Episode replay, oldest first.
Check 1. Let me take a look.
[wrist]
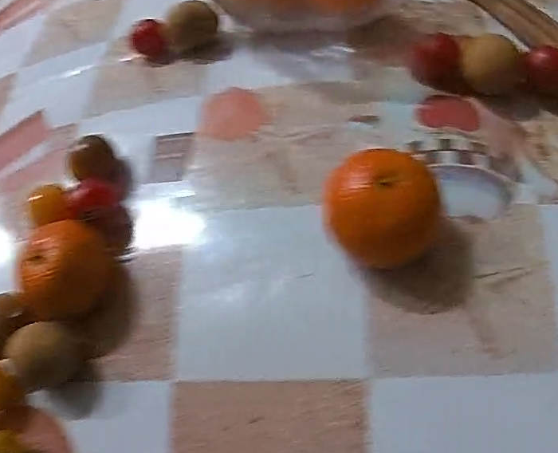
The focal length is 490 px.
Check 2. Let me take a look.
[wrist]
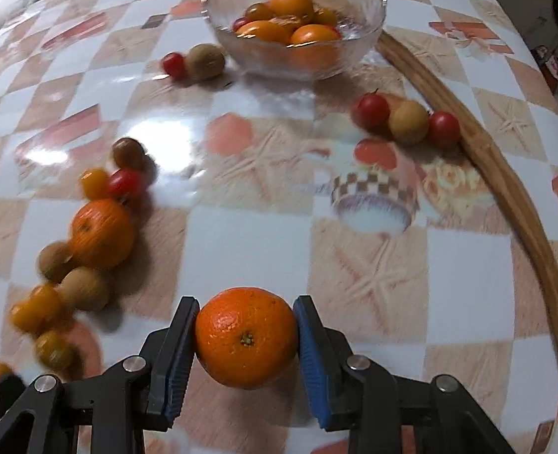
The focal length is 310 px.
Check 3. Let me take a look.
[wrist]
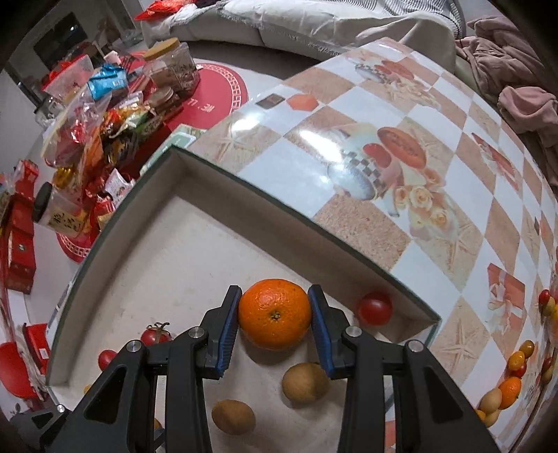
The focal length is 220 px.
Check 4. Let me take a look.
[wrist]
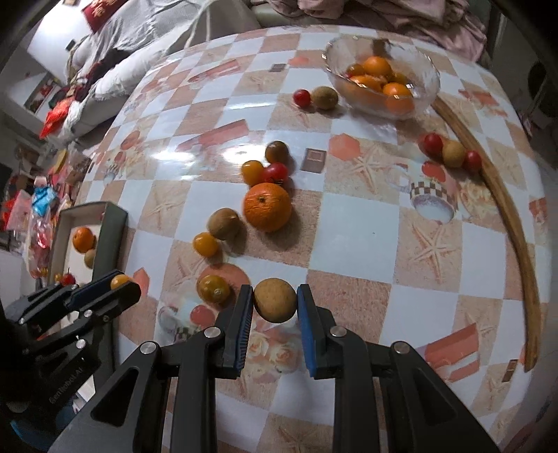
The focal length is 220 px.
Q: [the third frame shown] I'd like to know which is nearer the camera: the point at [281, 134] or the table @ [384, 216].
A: The table @ [384, 216]
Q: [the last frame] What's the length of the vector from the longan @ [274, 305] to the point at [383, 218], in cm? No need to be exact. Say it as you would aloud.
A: Eleven centimetres
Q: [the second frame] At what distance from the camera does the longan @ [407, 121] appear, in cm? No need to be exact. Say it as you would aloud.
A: Sixteen centimetres
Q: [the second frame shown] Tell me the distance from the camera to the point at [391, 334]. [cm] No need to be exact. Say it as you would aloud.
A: Fourteen centimetres
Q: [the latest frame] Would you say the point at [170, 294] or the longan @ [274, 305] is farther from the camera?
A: The point at [170, 294]
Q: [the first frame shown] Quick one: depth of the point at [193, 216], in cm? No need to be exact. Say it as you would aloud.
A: Nineteen centimetres
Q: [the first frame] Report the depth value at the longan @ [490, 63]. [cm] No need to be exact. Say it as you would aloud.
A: Eighteen centimetres
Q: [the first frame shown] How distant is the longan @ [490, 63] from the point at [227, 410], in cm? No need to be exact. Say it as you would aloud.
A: Sixteen centimetres
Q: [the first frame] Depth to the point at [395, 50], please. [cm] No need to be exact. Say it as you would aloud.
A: Twenty-one centimetres
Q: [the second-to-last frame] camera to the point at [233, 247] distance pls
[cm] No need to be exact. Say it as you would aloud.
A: Fourteen centimetres
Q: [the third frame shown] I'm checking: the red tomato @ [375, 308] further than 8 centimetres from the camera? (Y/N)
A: Y
